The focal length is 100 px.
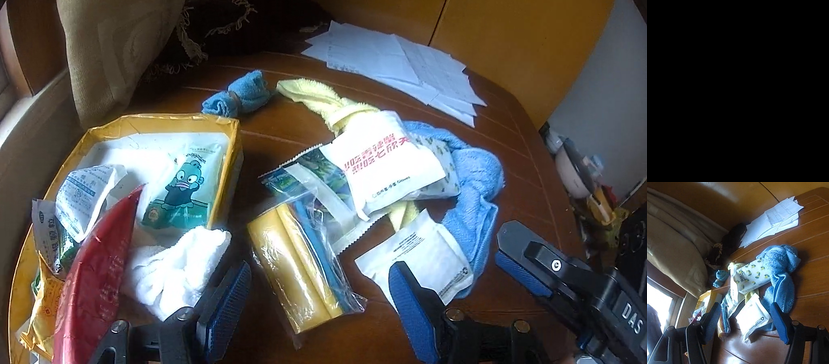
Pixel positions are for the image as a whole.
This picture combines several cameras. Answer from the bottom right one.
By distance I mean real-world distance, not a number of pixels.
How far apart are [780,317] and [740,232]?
53.9 cm

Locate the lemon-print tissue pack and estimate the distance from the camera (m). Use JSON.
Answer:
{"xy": [752, 276], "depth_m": 0.189}

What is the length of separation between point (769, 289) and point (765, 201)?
1.572 feet

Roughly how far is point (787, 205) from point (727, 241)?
0.376 m

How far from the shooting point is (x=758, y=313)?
5.89 inches

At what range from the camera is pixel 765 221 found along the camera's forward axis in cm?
36.8

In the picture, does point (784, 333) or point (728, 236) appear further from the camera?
point (728, 236)

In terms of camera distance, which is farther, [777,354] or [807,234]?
[807,234]

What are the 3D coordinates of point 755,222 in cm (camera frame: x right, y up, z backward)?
(8.9, 27.3, -45.9)

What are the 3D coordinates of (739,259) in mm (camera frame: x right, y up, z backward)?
(5, 53, -375)

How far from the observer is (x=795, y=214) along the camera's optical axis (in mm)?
234

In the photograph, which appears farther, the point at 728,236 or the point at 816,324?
the point at 728,236

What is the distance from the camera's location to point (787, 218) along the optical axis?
0.258 metres

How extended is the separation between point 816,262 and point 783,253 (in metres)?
0.065

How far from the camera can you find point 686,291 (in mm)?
474

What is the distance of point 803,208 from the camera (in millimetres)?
217

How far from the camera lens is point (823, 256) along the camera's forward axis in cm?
11.7

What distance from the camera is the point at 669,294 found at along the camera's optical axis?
493 millimetres
